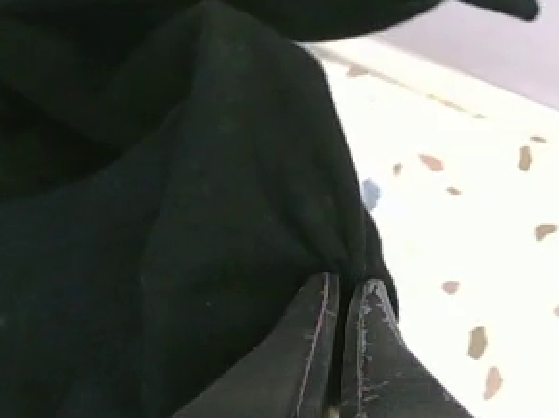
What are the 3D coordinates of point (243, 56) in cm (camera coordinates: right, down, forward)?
(-0.7, -3.2, 15.9)

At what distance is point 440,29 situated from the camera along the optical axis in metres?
0.452

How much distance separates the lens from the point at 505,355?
414 mm

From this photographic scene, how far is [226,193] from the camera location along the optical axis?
148 millimetres

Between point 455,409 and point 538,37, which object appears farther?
point 538,37

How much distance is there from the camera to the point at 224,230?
0.146 meters

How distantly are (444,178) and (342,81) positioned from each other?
0.086 meters

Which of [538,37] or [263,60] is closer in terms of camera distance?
[263,60]

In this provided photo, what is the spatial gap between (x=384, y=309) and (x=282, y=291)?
2.7cm

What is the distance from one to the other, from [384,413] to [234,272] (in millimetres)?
66

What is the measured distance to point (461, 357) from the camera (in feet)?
1.351

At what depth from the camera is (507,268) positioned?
0.429 meters

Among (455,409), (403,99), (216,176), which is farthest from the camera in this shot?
(403,99)

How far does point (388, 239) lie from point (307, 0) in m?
0.259

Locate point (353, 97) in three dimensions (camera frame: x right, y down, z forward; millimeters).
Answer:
(45, -68, 453)

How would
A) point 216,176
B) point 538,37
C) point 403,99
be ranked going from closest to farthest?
point 216,176, point 538,37, point 403,99

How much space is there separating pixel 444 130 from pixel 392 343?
1.189 feet

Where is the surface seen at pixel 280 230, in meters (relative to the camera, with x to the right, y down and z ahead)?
(0.001, 0.004, 0.148)

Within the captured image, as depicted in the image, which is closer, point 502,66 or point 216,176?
point 216,176

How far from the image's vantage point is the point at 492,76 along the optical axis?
46.8 cm

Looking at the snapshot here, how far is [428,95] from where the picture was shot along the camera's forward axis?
46.2cm

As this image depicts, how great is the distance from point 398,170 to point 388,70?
0.068m

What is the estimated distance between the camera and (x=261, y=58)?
0.161 meters
